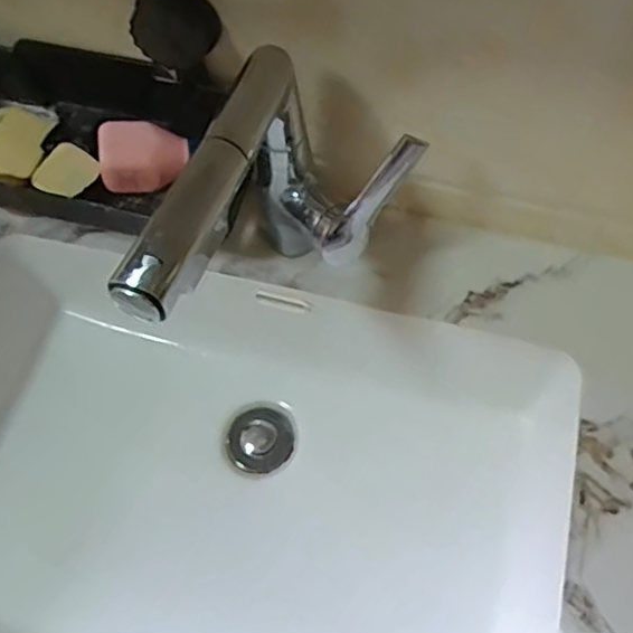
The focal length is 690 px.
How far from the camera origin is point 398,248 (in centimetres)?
59.2

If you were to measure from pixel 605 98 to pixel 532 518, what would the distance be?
0.325 m

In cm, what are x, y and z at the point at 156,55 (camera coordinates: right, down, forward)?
(-11.1, -18.3, 48.9)

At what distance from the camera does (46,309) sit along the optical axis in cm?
64.2

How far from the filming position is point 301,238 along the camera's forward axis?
0.564 meters

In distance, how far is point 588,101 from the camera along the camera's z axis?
0.482 meters

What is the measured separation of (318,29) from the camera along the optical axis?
0.482m

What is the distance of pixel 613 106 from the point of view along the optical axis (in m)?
0.483

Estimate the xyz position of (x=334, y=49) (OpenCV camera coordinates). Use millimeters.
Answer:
(14, -190, 490)

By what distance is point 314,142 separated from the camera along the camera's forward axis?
551 mm

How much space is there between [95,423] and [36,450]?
0.054 meters

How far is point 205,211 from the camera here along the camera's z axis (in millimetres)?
374

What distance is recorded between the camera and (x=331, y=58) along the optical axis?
1.629 ft

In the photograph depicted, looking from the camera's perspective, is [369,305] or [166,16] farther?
[369,305]

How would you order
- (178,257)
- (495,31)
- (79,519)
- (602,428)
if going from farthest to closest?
(79,519)
(602,428)
(495,31)
(178,257)

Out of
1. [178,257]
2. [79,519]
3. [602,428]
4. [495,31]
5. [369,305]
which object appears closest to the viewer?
[178,257]

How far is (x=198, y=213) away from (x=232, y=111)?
7.8cm

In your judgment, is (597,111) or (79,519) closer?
(597,111)

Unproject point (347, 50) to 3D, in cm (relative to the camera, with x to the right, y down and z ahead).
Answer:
(2.3, -18.9, 48.9)

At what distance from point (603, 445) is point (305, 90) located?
1.127ft

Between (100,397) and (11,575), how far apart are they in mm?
162

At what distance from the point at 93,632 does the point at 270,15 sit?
50.6 cm
